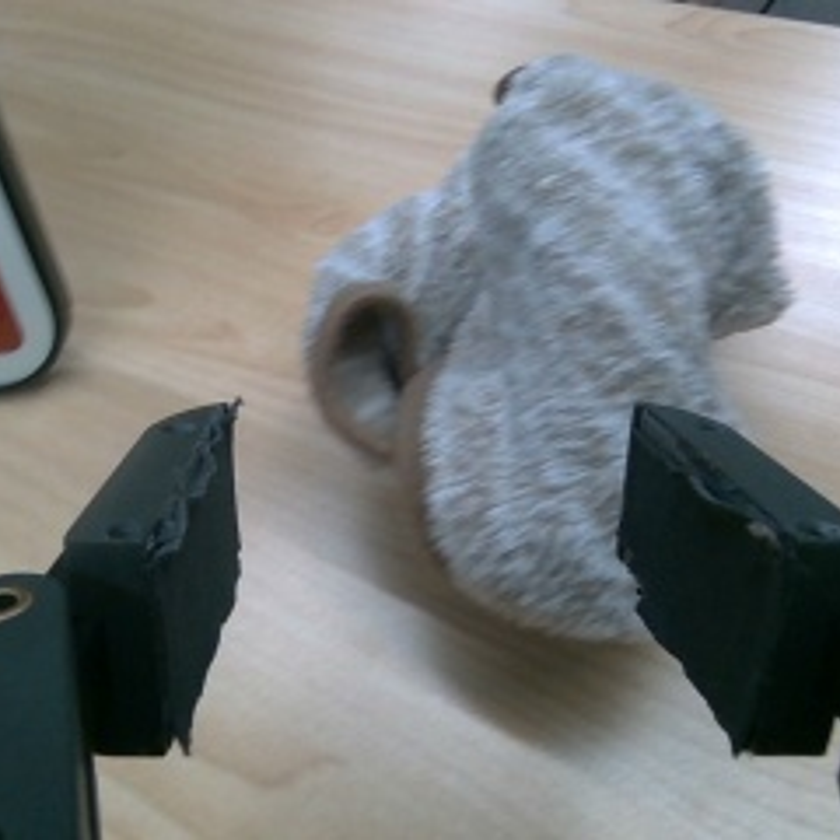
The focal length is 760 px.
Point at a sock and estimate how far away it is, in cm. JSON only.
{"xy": [575, 369], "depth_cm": 13.9}
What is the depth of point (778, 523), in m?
0.071
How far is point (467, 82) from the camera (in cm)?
31.7
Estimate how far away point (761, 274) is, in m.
0.167
